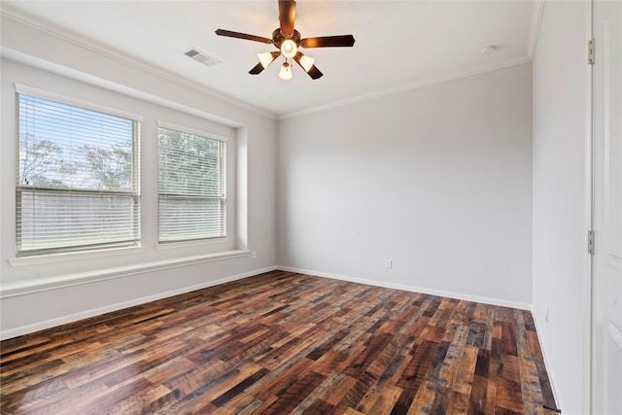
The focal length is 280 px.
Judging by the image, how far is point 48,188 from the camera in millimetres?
2994

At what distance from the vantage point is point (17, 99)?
281 cm

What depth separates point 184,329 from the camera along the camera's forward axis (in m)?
2.77

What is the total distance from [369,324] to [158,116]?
3853 millimetres

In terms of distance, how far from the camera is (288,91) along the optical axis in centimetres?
428

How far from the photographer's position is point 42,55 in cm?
272

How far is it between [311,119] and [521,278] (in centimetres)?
388

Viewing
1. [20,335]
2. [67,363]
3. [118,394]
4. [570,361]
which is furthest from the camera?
[20,335]

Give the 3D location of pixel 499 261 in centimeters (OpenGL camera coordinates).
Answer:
(228, -66, -339)

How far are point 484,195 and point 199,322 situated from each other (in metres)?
3.63

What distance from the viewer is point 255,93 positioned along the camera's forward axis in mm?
4359

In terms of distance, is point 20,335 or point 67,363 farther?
point 20,335

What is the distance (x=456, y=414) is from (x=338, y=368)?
787 mm

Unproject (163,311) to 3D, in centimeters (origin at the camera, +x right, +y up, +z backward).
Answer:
(-171, -121, -326)

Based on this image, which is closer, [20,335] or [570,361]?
[570,361]

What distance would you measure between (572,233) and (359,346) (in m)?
1.73

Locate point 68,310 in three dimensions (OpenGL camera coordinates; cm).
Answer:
(-251, -107, -291)

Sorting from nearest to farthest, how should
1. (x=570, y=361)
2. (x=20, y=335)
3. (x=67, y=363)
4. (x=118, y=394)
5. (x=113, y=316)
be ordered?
(x=570, y=361)
(x=118, y=394)
(x=67, y=363)
(x=20, y=335)
(x=113, y=316)

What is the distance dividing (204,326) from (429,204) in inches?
124

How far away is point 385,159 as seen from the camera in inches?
167

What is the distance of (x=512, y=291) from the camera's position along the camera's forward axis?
3324mm

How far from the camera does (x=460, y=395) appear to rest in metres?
1.79
